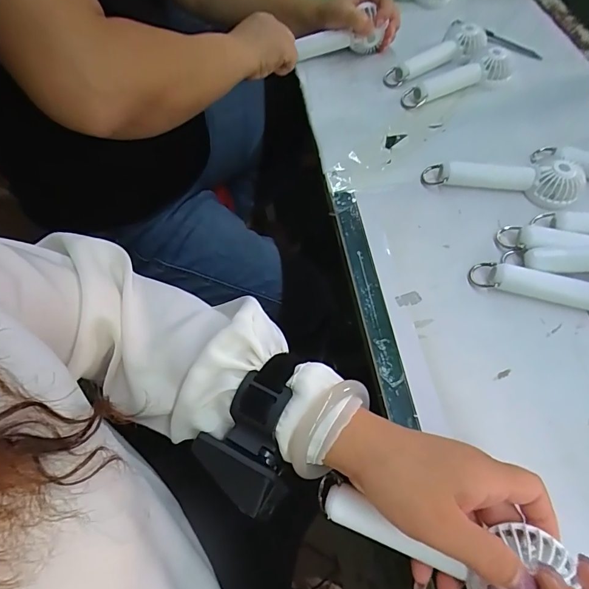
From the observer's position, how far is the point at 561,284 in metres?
0.36

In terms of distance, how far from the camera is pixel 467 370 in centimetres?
34.4

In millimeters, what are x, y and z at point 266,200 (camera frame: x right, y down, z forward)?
(-70, -240, 1047)

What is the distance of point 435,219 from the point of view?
42.8 cm

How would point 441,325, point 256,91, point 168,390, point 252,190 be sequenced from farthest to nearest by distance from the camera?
point 252,190
point 256,91
point 441,325
point 168,390

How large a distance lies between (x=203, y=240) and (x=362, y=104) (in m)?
0.30

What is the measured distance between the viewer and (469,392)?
13.22 inches

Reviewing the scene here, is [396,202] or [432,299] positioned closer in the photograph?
[432,299]

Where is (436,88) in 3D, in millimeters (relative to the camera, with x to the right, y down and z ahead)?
(182, -262, 518)

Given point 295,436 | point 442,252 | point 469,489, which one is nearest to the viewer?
point 469,489

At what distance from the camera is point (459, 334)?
360 mm

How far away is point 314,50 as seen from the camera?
559 millimetres

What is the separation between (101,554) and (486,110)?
0.59 m

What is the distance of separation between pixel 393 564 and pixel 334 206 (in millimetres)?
852

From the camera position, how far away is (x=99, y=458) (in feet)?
0.61

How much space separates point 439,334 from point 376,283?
7.5cm

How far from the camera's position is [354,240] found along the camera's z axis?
418 mm

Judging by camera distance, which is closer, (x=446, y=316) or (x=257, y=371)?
(x=257, y=371)

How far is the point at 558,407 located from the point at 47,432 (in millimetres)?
361

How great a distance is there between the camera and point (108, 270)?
0.956 ft

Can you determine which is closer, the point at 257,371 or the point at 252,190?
the point at 257,371

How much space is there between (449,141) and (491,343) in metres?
0.27

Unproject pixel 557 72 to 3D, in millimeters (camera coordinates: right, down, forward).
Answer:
(355, -299, 546)
